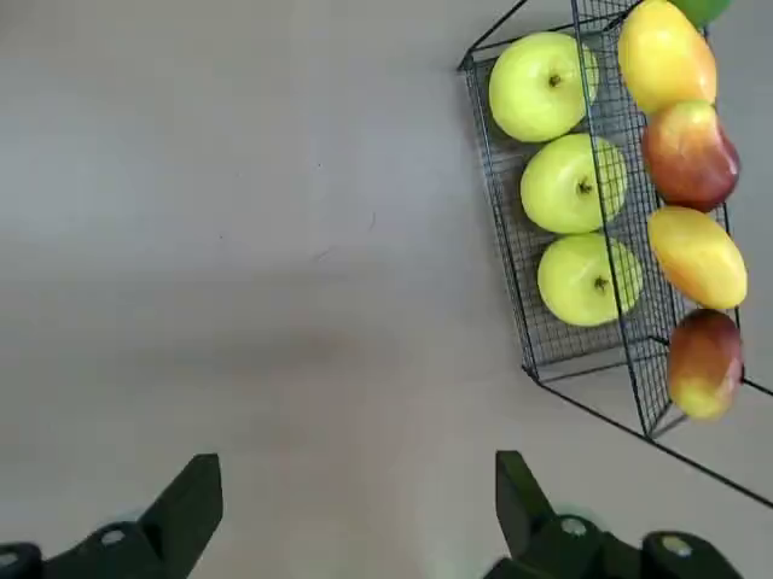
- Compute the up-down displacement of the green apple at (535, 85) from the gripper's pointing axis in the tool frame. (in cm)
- Up 22.5 cm.
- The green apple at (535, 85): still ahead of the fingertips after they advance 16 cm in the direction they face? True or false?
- True.
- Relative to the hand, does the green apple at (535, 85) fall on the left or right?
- Right.
